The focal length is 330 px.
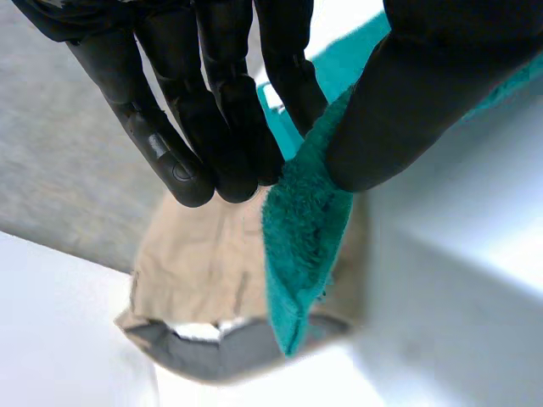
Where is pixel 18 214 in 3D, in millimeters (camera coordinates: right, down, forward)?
(-458, 16, 595)

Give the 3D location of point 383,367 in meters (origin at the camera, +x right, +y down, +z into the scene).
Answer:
(0.082, 0.118, 0.242)

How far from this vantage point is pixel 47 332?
0.468 meters

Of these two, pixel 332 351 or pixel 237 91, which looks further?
pixel 332 351

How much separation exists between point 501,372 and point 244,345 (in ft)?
0.676

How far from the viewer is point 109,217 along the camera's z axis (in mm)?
661

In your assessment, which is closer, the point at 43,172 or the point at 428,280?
the point at 428,280

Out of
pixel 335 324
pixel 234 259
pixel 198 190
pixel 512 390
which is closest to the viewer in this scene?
pixel 198 190

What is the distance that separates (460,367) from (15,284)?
1.964ft

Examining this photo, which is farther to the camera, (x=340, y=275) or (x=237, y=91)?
(x=340, y=275)

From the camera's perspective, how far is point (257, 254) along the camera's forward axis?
37.1 centimetres

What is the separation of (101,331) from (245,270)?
30.1 centimetres

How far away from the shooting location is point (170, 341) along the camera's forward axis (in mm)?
408

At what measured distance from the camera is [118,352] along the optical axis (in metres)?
0.489

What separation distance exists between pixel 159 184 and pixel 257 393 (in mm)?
488

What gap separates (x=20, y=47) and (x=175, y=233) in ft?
1.309

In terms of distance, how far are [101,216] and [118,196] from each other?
0.052 meters

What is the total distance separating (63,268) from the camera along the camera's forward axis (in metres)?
0.596

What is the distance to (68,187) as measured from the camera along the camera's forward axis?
0.614 m

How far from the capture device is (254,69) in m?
0.675

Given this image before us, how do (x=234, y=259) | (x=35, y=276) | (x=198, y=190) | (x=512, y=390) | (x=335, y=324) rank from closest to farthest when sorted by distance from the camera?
(x=198, y=190), (x=512, y=390), (x=335, y=324), (x=234, y=259), (x=35, y=276)

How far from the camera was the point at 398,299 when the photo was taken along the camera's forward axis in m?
0.253

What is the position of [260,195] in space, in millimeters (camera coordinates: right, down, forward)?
(-14, -13, 387)
